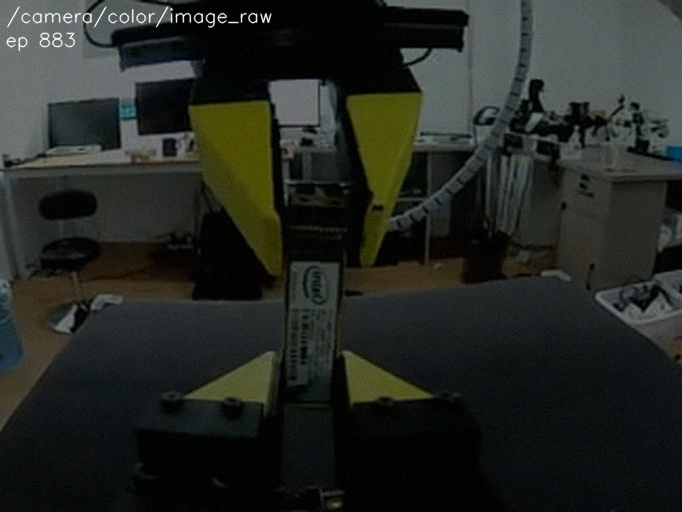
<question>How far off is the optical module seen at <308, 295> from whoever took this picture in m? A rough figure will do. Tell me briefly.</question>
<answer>Somewhere near 0.1 metres.</answer>
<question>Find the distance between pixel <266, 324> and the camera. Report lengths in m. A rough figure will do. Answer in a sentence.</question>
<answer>It's about 0.5 metres away.</answer>
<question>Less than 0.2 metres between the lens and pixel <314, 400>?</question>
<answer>yes</answer>
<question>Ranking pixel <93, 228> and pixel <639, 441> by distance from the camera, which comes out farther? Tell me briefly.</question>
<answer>Pixel <93, 228>, by depth.</answer>
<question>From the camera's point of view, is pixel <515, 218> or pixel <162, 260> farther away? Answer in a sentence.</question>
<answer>My answer is pixel <162, 260>.</answer>
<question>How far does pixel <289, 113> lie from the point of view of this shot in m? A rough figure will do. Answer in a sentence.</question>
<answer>I'd estimate 2.6 metres.</answer>
